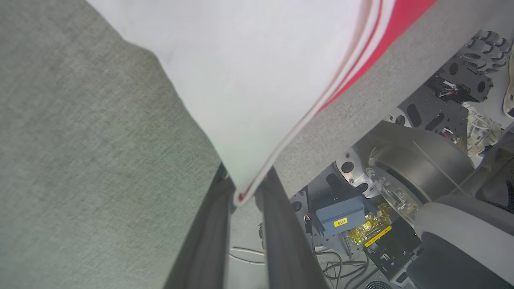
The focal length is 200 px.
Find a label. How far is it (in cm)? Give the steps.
Pixel: (386, 230)
Edge pixels: (365, 246), (390, 227)
Size in pixels = sqrt((390 - 365)**2 + (246 - 227)**2) = 31 px
Actual size ~ 8.1 cm
Depth = focal length * actual size / size in pixels = 200 * 8.1 / 31 = 52.3 cm
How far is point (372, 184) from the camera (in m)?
0.434
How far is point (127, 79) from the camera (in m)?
0.098
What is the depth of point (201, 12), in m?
0.089
